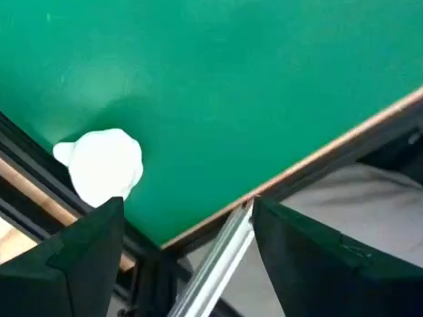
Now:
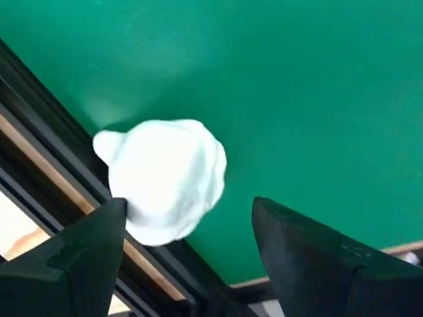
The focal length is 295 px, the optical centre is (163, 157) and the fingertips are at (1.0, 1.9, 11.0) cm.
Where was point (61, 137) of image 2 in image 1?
[29, 154]
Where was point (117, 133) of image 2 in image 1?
[68, 143]
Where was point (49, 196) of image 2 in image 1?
[22, 202]
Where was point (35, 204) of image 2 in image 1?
[12, 209]
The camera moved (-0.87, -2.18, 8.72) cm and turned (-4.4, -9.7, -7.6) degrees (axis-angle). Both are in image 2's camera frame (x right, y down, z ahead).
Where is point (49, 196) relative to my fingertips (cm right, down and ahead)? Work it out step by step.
Same point in image 1: (22, 202)
Lens distortion: small
With the camera's turn undone = (22, 202) rotated by (4.4, 9.7, 7.6) degrees = (77, 162)
Parallax in y = 162 − 196 = -34 px
Pixels from centre = 162 − 157 = 5 px
Depth = (focal length × move down − pixels from centre × move ahead) ÷ parallax = (295 × (-2.18) − 5 × 8.72) ÷ (-34) = (-643.1 − 43.6) ÷ (-34) = -686.7 ÷ (-34) = 20.2 cm
Right of the camera = (x − centre x) × depth ÷ focal length = (49 − 163) × 20.2 ÷ 295 = -7.8 cm
Down from the camera = (y − centre y) × depth ÷ focal length = (196 − 157) × 20.2 ÷ 295 = 2.7 cm
From the fingertips = (right, down, depth) − fingertips = (-7.8, 2.7, 20.2) − (1.0, 1.9, 11.0) = (-8.8, 0.8, 9.2) cm
Would closing now pinch that exact spot? no
